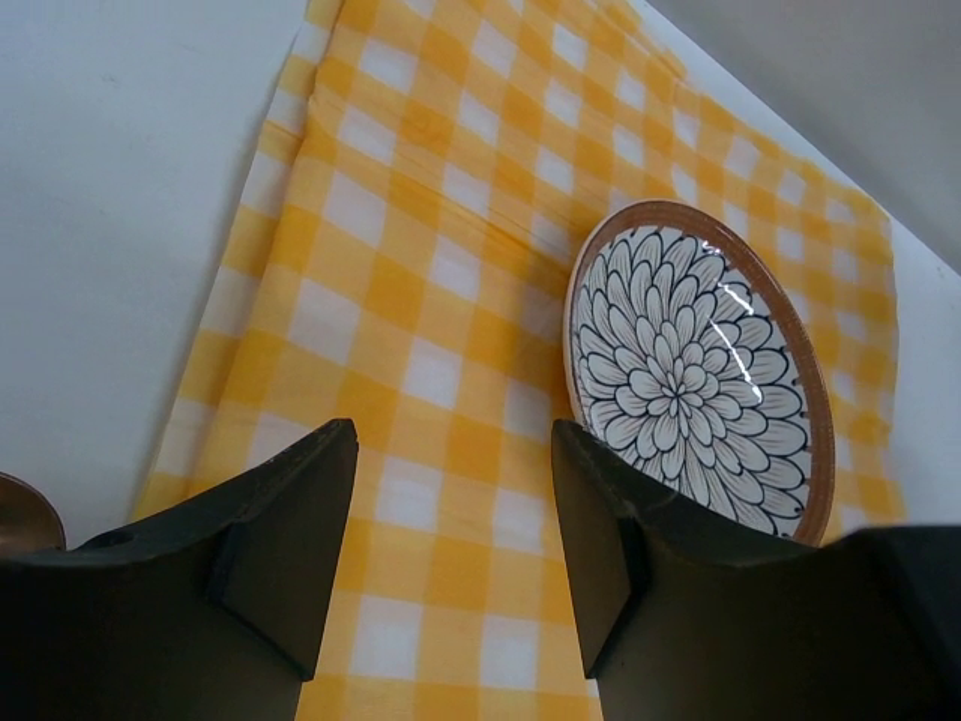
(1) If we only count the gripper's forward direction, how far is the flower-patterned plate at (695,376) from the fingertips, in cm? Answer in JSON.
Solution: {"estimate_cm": 12.7}
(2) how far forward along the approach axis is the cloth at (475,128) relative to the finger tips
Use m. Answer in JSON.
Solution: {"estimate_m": 0.199}
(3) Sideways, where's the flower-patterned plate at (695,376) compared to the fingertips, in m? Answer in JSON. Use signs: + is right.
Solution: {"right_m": 0.128}
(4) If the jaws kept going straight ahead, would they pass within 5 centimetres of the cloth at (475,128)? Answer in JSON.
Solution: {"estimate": true}
